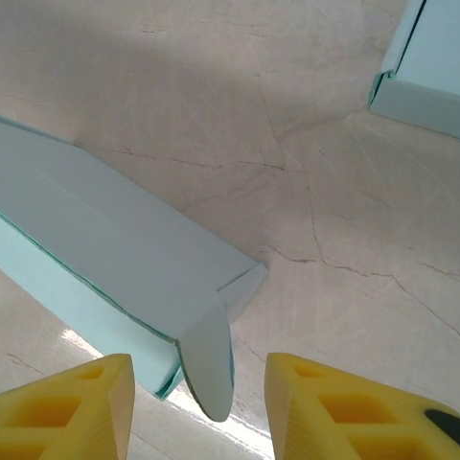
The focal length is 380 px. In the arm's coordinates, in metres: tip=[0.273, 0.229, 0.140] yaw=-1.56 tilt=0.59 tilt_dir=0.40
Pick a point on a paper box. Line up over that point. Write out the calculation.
Paper box: at (438, 81)
Spot straight below the gripper: (252, 310)
Offset right in the picture ≈ 0.087 m
Offset up in the picture ≈ 0.104 m
Picture right, in the arm's axes = (cos(yaw), sin(yaw)) = (cos(-1.56), sin(-1.56)) = (0.011, -1.000)
Picture up, in the arm's axes = (-sin(yaw), cos(yaw)) = (1.000, 0.011)
Move = offset right × picture right + offset up × picture up = 0.087 × (0.011, -1.000) + 0.104 × (1.000, 0.011) = (0.105, -0.086) m
New position = tip + move = (0.273, 0.229) + (0.105, -0.086) = (0.378, 0.143) m
Length of the move = √(0.105² + (-0.086)²) = 0.136 m
Lined up to begin with (within 0.02 m)? 0.136 ≥ 0.02, so no
